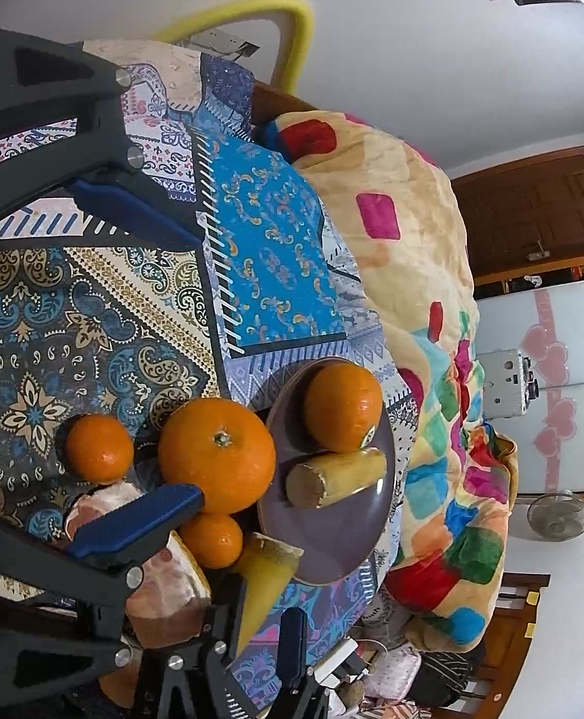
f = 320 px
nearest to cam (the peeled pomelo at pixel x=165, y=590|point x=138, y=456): The peeled pomelo at pixel x=165, y=590.
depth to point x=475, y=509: 66 cm.
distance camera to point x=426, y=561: 51 cm.
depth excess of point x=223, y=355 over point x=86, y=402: 7 cm.
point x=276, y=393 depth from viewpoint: 24 cm.
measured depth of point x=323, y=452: 24 cm.
